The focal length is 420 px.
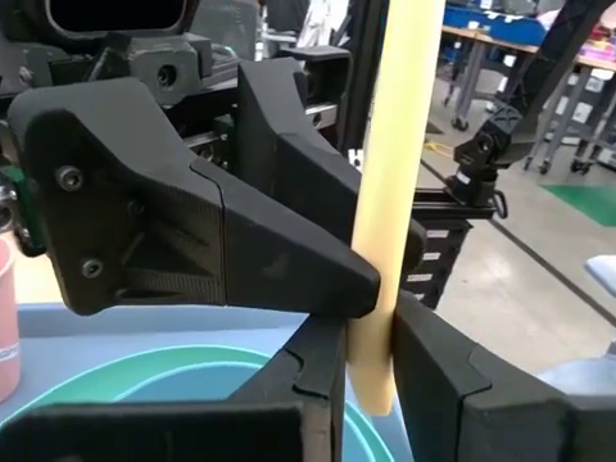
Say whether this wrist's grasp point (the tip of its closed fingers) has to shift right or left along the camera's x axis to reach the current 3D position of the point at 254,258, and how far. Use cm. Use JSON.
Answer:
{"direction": "left", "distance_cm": 2.6}

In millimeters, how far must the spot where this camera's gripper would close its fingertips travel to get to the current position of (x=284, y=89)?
78

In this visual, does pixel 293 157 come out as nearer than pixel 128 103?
No

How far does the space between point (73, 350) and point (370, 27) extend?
0.445 metres

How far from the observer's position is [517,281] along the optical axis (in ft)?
6.970

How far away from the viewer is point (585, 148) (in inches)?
150.47

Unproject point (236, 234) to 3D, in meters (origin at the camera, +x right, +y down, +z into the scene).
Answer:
(-0.015, 0.001, 0.091)

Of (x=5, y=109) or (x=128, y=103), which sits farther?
(x=5, y=109)

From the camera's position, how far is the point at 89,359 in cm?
33.6

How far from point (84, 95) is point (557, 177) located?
4.372m

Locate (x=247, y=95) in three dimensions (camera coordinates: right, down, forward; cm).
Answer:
(-1.9, -4.3, 13.5)

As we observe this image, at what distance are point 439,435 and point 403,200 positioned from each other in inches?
1.82

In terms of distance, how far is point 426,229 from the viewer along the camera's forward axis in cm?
65.4

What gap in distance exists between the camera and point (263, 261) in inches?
3.61

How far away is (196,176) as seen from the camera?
0.307 feet

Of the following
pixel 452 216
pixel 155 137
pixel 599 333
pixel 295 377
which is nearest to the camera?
pixel 295 377

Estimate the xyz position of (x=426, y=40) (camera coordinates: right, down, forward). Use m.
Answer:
(0.024, -0.038, 0.083)

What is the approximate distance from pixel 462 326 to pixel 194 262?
1.831m

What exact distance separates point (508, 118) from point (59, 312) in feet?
1.965

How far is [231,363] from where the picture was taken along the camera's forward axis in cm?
24.5

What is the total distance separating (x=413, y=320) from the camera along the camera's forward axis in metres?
0.087

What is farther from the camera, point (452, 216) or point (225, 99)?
point (452, 216)

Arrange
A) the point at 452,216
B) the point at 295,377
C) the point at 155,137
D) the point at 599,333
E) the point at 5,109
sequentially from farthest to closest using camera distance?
1. the point at 599,333
2. the point at 452,216
3. the point at 5,109
4. the point at 155,137
5. the point at 295,377

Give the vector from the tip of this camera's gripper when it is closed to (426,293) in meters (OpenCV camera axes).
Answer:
(0.193, 0.088, 0.606)

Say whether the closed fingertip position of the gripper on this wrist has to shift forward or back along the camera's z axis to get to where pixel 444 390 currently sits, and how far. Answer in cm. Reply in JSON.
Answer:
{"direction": "back", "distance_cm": 4.4}

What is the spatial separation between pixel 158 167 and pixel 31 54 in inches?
2.72

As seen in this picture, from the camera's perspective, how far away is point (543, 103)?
0.572 meters
